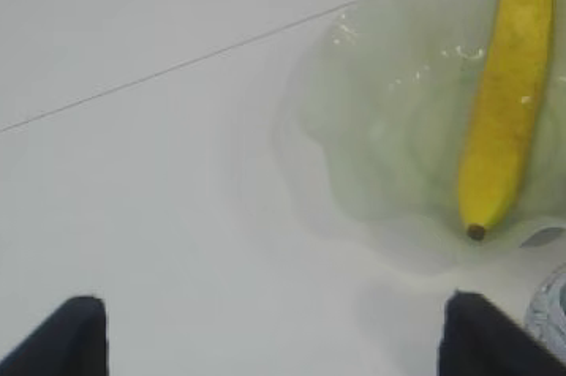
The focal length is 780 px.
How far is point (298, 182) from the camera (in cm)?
51.9
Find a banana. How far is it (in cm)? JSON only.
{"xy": [506, 79], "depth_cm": 47.9}
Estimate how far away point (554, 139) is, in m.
0.480
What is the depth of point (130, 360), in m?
0.481
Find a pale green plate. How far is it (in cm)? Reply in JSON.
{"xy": [367, 92], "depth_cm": 51.8}
